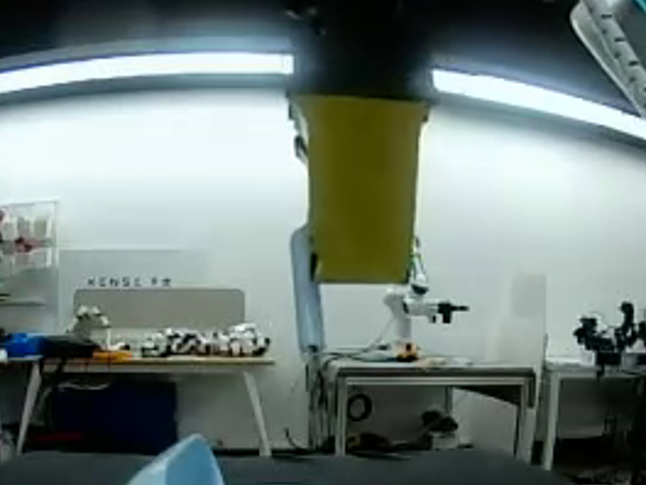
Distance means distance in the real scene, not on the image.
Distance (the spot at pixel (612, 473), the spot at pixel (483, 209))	2.0 meters.
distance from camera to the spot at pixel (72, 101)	3.2 meters.
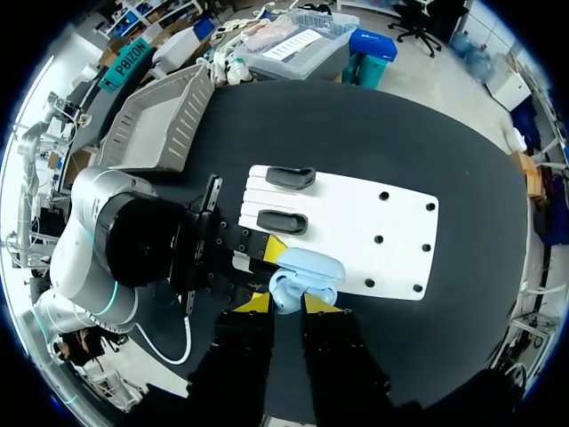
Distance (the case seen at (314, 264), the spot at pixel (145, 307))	0.4 meters.
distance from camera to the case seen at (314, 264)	0.1 meters.
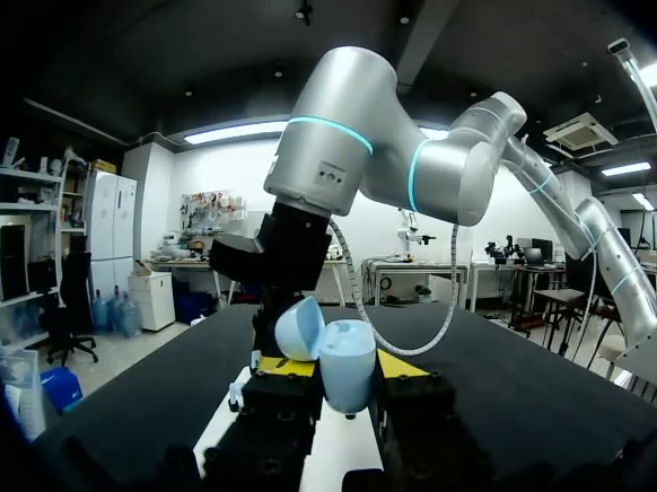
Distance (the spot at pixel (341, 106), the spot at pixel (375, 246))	2.9 meters.
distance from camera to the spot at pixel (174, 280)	2.8 meters.
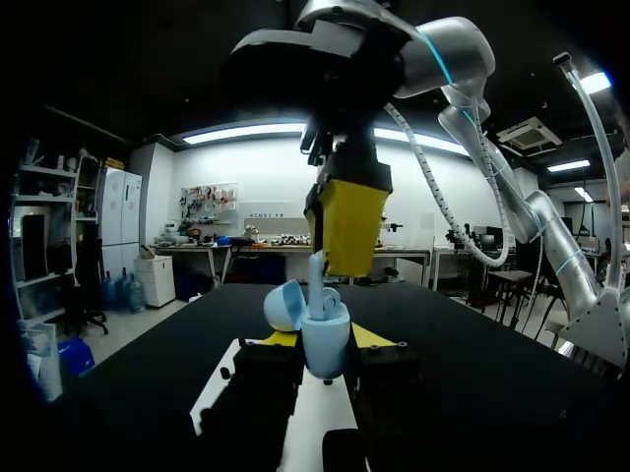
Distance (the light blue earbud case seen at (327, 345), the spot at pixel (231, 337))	0.3 meters.
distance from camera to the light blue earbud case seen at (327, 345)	0.1 meters.
